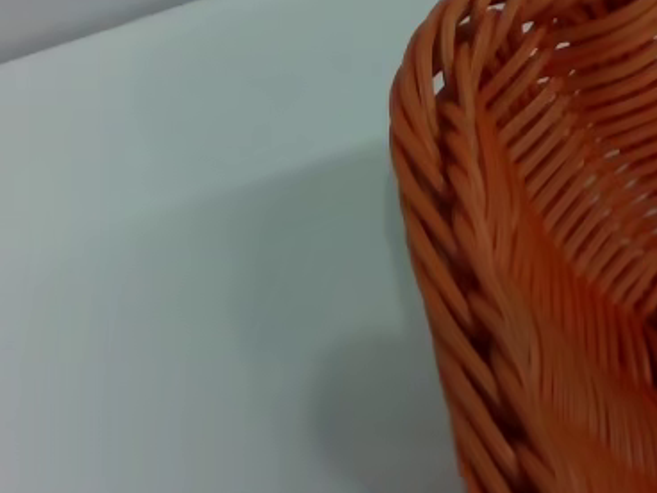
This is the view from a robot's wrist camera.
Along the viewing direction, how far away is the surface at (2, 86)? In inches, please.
Roughly 14.6 in from the viewpoint.
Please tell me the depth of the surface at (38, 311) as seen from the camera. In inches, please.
13.0 in or so.
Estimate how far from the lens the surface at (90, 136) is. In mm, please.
356 mm, roughly.
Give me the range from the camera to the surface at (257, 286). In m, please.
About 0.321 m.
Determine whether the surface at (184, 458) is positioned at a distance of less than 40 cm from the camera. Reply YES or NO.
YES
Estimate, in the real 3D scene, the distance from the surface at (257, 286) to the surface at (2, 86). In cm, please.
My estimate is 12.1 cm.
